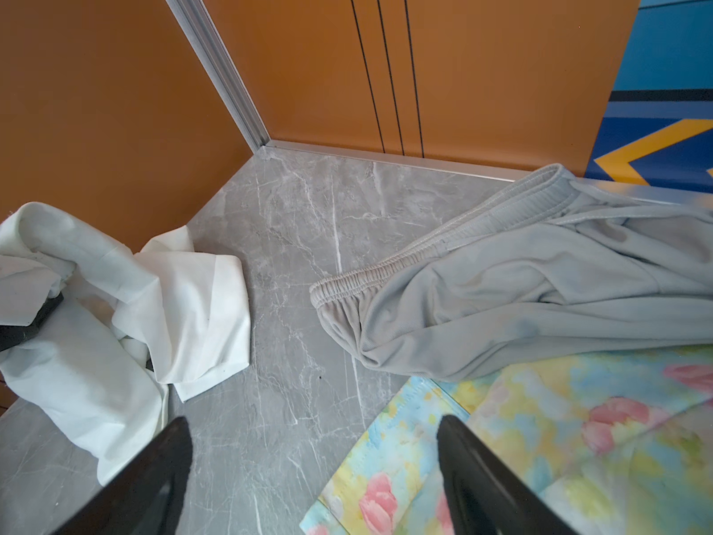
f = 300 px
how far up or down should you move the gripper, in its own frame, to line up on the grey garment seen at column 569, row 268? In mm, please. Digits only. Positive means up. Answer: -27
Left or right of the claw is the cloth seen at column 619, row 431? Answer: right
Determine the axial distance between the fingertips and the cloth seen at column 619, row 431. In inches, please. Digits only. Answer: 1.7
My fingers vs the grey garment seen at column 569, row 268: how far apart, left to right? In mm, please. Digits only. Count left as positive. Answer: -208
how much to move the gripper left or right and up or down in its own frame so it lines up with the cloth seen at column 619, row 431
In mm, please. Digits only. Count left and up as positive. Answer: -167, -64
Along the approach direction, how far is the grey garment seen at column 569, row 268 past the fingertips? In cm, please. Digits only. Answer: 14.8
